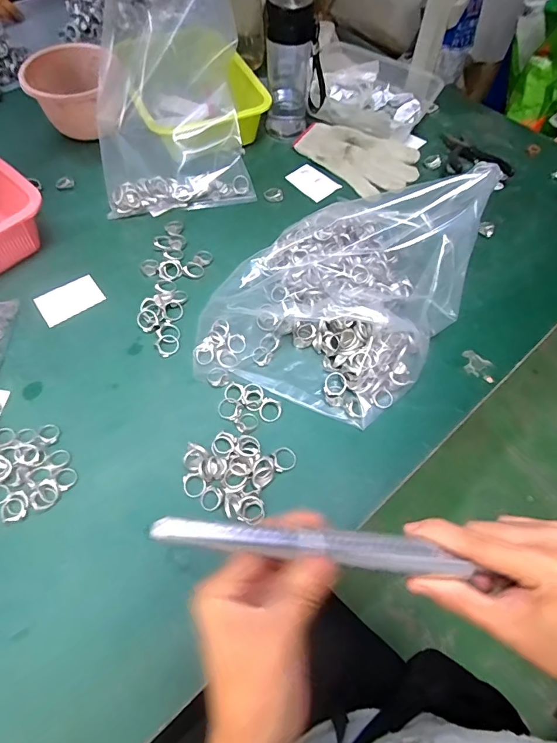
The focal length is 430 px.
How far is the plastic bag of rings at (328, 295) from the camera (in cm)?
48.9
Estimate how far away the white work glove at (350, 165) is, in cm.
69.6
